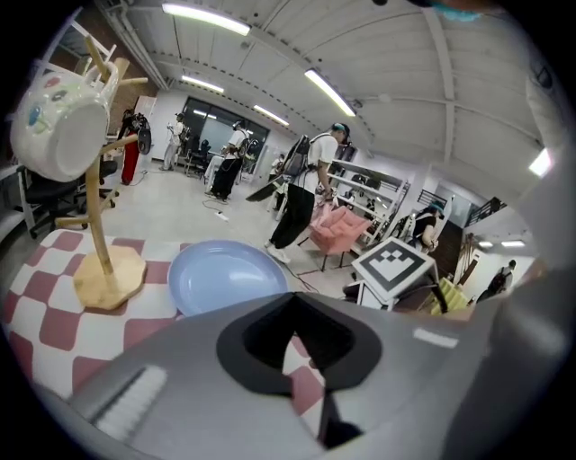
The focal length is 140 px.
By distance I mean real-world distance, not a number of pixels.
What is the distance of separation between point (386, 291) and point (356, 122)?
362.1 centimetres

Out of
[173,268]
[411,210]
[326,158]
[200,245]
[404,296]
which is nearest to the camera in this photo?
[404,296]

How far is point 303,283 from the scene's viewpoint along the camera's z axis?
1381 mm

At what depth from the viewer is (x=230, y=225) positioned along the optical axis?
1.840 meters

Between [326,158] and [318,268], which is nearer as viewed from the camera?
[326,158]

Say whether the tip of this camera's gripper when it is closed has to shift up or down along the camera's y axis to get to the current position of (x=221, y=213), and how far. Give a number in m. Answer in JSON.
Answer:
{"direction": "up", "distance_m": 0.300}

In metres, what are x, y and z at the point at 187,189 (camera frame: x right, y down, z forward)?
(-2.082, -0.809, 2.318)

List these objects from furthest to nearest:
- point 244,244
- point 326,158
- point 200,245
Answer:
point 326,158 → point 244,244 → point 200,245

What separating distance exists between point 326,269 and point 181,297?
72.05 inches

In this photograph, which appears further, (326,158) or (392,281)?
(326,158)

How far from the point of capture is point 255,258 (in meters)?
0.363

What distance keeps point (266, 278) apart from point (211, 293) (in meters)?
0.141

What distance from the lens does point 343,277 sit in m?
1.790

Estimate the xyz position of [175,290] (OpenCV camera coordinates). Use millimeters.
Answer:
(-196, 106, 178)

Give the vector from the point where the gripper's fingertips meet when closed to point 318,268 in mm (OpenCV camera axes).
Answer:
(369, 479, 1657)

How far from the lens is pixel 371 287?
0.366 ft

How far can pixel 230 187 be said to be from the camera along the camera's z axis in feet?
8.448

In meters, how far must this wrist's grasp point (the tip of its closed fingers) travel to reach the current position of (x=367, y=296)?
0.066

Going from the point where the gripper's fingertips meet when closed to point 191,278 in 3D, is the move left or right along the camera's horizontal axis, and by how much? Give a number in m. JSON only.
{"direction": "left", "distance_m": 0.213}

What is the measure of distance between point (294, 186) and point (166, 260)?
1169mm

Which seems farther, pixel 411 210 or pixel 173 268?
pixel 411 210

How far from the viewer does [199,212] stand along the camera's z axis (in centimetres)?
176.7

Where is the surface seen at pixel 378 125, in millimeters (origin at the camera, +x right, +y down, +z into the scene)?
(1928, -2270, 2219)

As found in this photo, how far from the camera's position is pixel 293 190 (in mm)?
1275

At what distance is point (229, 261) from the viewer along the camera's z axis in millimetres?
329

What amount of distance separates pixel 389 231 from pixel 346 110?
251.1cm

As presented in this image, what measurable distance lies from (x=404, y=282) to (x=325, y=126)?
4.670 meters
